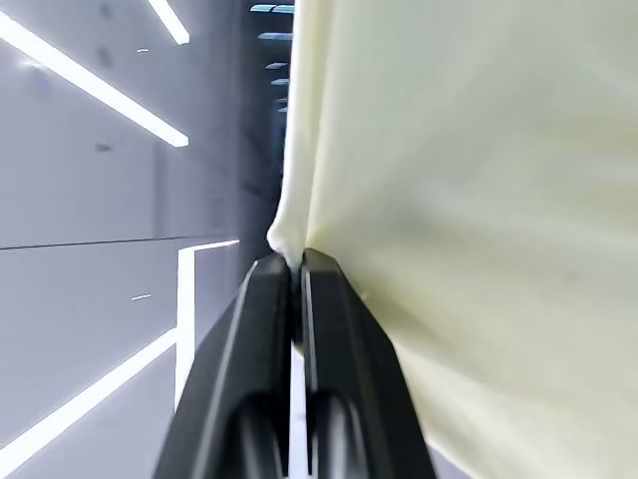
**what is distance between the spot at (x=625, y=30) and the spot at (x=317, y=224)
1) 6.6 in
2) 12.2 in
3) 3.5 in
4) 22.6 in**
1)

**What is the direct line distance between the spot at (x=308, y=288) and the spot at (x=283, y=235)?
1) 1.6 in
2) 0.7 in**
2)

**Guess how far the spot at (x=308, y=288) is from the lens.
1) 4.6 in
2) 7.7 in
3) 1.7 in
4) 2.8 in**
4)

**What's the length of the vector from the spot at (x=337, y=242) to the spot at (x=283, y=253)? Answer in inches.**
0.8 in

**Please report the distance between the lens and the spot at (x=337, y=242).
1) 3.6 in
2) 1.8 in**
1)

